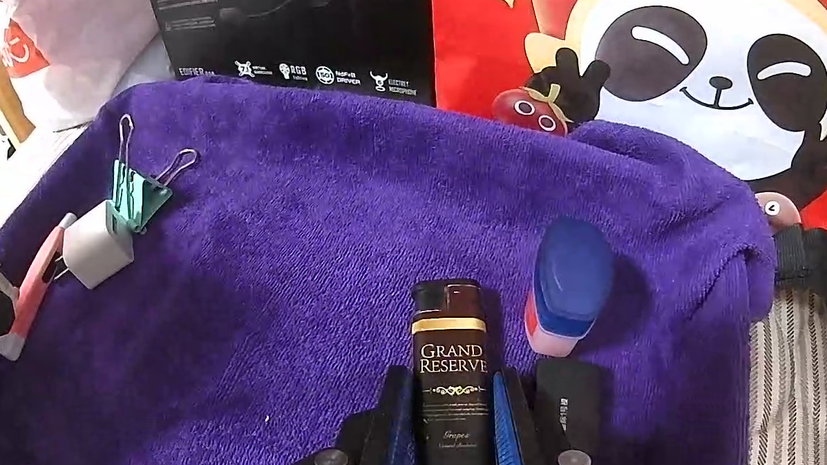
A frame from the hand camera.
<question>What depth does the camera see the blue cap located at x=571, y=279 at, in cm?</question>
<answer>It's about 11.1 cm away.</answer>
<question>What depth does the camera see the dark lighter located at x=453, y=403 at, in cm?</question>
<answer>It's about 11.5 cm away.</answer>
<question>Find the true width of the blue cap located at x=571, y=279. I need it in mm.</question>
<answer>The blue cap located at x=571, y=279: about 21 mm.</answer>
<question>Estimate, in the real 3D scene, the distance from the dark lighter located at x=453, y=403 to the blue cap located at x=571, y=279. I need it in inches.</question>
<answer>About 1.9 in.</answer>
